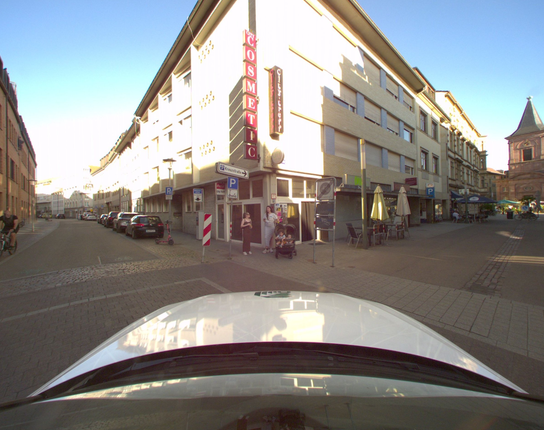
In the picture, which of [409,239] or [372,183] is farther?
[372,183]

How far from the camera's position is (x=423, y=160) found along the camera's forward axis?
21028mm

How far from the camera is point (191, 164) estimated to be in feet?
50.9

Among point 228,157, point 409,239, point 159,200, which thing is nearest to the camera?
point 228,157

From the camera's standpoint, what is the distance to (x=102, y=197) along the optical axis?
5219 cm

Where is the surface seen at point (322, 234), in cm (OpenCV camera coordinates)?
(254, 97, 1136)

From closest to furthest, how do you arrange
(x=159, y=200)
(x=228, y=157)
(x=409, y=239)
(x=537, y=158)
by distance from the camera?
(x=228, y=157), (x=409, y=239), (x=159, y=200), (x=537, y=158)

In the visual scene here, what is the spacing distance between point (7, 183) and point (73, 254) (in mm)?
21437

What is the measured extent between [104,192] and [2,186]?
114 feet

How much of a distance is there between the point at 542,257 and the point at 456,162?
29.3 meters

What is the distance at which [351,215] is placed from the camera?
12.7 metres

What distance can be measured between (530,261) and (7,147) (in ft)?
118

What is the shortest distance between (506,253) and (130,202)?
37.4 meters

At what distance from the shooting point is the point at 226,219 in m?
11.5

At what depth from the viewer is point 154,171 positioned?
21531mm

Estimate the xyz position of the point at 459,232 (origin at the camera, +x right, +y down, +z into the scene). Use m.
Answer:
(12.64, 1.12, 15.18)

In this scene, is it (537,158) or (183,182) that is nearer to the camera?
(183,182)

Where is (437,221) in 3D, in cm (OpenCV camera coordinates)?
(1783, 66, 2419)

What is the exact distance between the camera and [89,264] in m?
6.60

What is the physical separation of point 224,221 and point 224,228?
14.5 inches

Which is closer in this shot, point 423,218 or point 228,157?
point 228,157

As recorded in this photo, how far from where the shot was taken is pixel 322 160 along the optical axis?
35.4 ft

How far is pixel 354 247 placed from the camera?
935 cm
